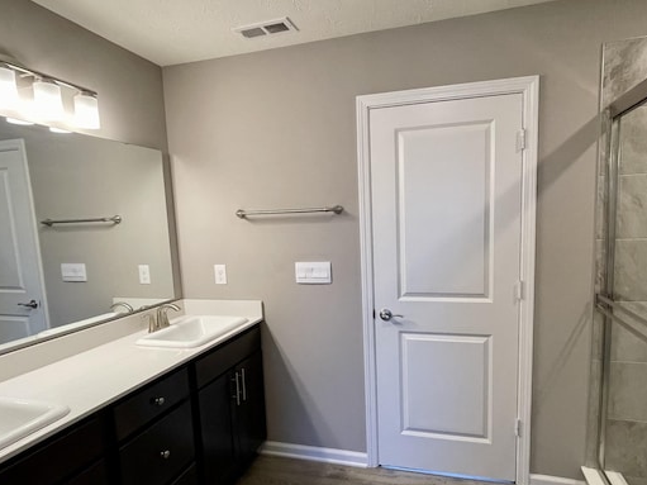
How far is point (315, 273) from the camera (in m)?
2.23
